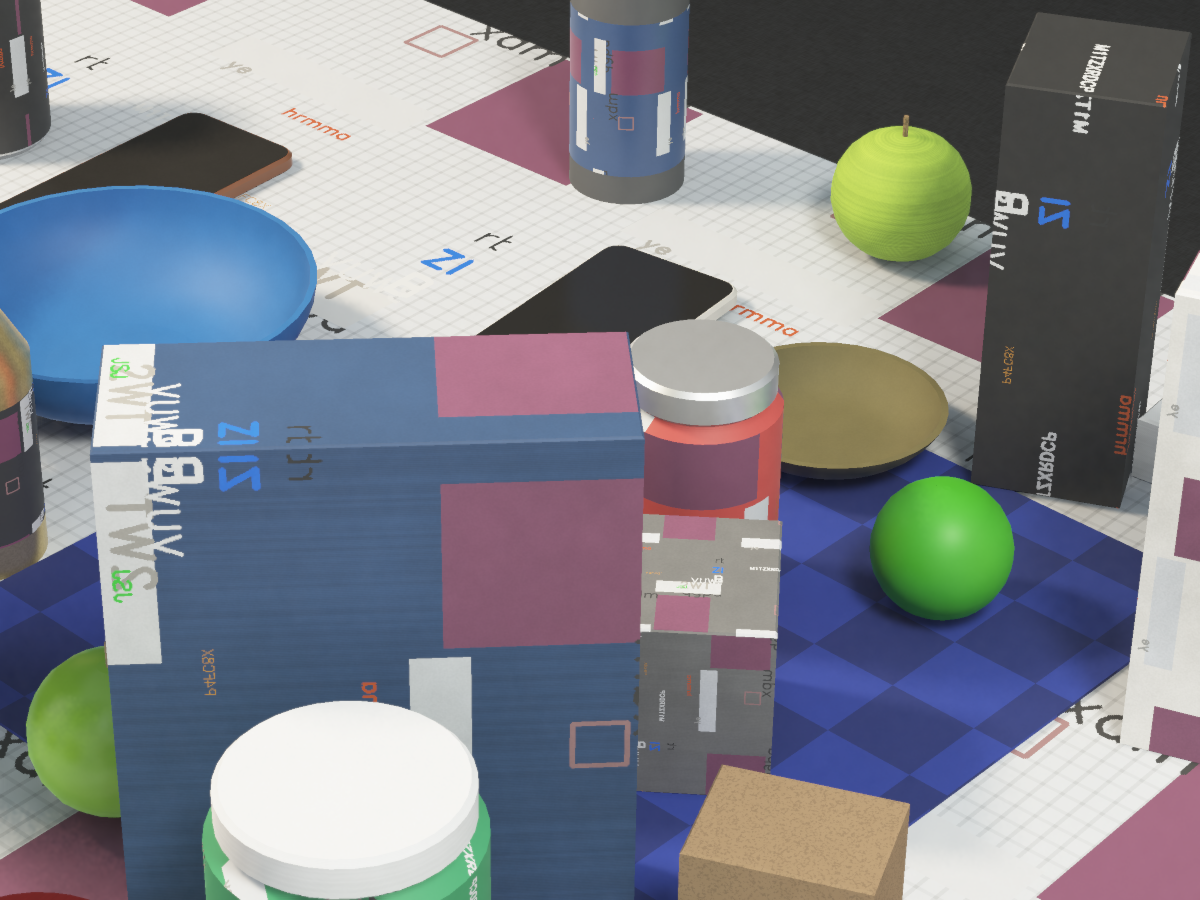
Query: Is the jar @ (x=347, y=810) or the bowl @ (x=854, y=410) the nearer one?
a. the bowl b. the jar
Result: b
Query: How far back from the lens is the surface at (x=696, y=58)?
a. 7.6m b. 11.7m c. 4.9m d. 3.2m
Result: d
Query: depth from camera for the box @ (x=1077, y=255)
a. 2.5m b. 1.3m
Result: b
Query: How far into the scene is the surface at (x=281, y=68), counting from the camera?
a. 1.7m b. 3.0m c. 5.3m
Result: a
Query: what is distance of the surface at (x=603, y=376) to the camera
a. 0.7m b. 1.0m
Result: b
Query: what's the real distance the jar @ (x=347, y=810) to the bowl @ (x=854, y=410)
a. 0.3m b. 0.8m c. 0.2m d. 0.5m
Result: d
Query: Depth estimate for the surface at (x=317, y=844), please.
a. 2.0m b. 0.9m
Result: b
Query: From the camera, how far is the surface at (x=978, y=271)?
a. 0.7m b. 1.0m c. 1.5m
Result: c
